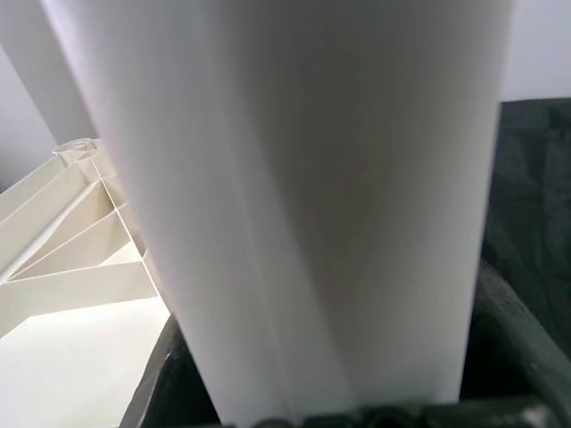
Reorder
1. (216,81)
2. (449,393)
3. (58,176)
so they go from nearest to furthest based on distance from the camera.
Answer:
(216,81) < (449,393) < (58,176)

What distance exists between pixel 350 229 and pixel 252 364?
30mm

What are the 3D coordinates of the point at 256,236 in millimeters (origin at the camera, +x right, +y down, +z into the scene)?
(-4, 4, 51)

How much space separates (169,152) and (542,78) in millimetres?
471

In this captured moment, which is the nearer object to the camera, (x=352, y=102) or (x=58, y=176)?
(x=352, y=102)

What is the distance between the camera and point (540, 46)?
14.80 inches

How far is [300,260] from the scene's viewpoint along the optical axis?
0.172 feet

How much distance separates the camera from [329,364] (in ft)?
0.197

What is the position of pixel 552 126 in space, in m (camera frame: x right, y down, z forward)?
(0.272, -0.086, 0.368)

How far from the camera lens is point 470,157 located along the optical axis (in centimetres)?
5.0

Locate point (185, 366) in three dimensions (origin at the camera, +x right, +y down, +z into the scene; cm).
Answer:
(-1.8, 2.8, 6.4)

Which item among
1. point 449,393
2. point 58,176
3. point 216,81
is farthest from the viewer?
point 58,176

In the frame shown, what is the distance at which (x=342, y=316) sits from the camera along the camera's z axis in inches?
2.21

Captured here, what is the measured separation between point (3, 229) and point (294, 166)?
1.185 ft

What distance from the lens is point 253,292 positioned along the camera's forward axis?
0.180ft

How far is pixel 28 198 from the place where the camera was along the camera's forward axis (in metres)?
0.354

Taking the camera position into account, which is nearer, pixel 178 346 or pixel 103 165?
pixel 178 346

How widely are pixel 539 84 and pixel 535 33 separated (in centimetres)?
5.3

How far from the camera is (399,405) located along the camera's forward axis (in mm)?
64

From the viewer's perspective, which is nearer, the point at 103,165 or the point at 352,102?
the point at 352,102

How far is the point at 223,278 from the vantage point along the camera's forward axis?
0.054 meters
